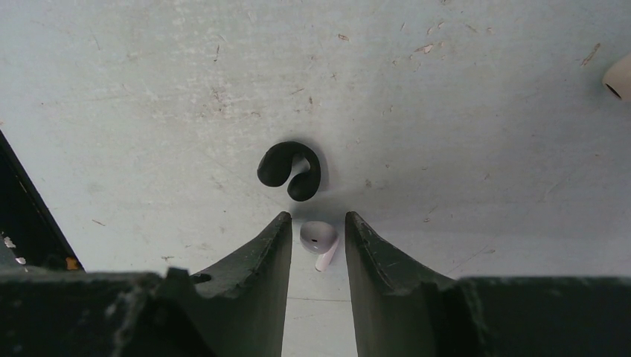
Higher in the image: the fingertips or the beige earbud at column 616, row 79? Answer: In the image, the beige earbud at column 616, row 79 appears higher than the fingertips.
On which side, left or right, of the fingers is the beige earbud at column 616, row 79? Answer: I'm going with right.
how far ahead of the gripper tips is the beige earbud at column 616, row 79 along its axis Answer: About 0.011 m.
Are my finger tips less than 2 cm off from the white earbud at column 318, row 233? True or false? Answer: true
